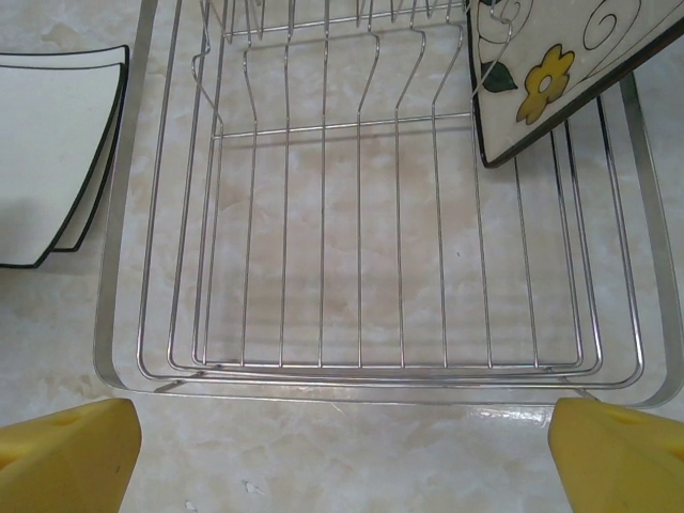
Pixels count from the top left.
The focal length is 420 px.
* **the spot at pixel x=478, y=429–the spot at pixel x=378, y=347 distance (inches):** 3.6
* **distance from the spot at pixel x=650, y=389 to the spot at pixel x=412, y=251 (inches):** 7.5
* **the spot at pixel x=478, y=429 z distance from camera (inches):** 11.8
